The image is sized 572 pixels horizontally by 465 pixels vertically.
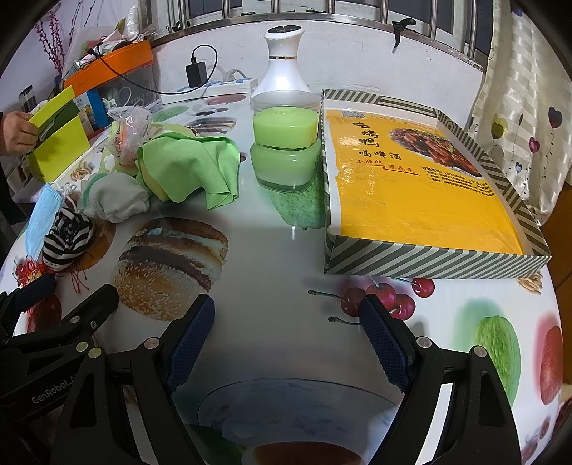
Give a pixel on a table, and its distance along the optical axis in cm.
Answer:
(279, 258), 14.0 cm

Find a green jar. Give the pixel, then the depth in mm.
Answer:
(284, 157), 150 mm

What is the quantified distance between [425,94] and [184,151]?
63.5 centimetres

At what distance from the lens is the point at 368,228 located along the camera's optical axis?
5.85 inches

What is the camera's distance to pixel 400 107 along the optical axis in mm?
293

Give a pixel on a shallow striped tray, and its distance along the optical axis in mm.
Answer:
(422, 260), 106 mm

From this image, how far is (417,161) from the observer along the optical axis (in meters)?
0.203

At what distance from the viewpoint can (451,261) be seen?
102 mm

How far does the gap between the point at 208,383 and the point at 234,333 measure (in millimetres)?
32

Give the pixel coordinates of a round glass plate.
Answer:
[293, 400]

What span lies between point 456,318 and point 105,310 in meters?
0.225

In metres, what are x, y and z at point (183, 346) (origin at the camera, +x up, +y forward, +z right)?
(-0.041, 0.072, -0.039)

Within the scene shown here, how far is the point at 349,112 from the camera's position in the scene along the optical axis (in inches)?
11.89

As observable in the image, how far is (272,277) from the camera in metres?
0.131

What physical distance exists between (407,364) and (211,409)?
0.305ft

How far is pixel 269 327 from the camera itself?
0.367ft

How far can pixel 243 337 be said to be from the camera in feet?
0.355

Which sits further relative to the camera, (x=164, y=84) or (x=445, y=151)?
(x=164, y=84)

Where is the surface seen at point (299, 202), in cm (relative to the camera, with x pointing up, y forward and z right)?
(2.9, 17.2, 1.2)

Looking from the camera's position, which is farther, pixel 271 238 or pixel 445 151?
pixel 445 151

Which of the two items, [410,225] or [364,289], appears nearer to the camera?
[364,289]
